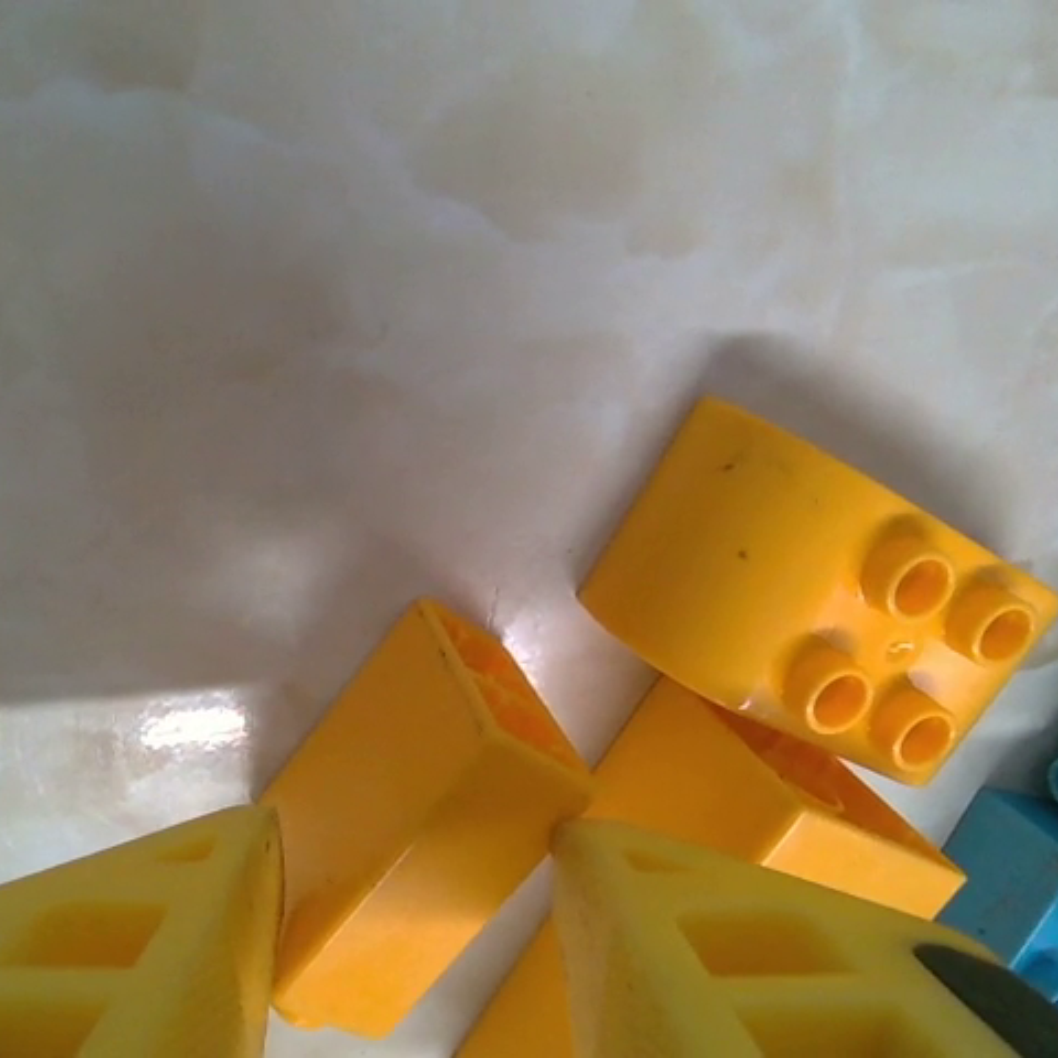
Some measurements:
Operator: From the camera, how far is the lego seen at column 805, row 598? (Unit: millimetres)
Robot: 101
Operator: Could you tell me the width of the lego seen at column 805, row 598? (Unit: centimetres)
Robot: 3.0
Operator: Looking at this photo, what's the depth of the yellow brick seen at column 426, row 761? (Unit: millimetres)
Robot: 90
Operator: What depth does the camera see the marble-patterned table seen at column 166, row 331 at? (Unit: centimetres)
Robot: 9.3
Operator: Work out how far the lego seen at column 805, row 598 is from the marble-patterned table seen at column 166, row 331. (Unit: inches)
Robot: 3.1
